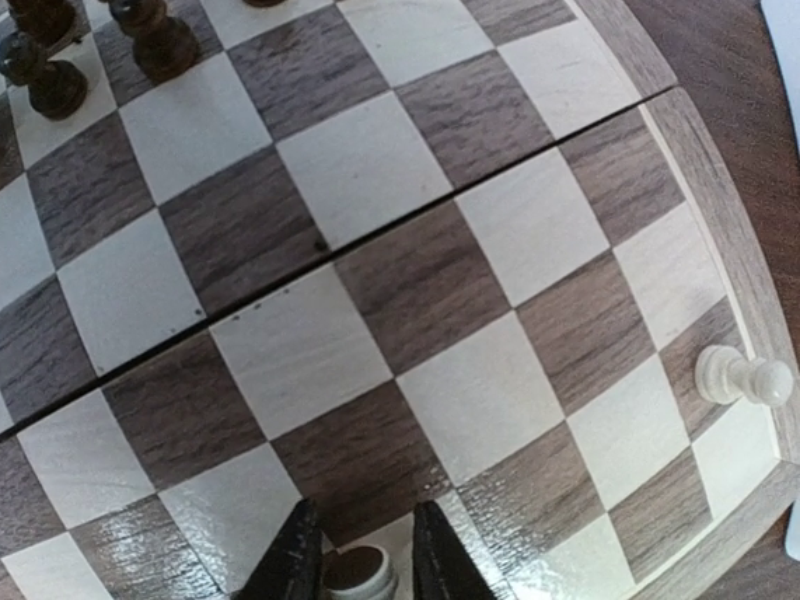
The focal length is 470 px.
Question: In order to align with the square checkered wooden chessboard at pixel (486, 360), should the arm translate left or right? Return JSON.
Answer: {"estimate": "right"}

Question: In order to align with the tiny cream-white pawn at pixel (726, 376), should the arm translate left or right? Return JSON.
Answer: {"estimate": "right"}

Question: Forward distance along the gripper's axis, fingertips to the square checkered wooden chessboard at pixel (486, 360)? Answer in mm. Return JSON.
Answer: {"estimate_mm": 21}

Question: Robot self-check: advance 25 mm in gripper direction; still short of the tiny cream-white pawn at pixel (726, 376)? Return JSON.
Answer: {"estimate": false}

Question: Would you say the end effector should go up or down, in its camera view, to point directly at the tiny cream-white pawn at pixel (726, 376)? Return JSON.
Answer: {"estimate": "up"}

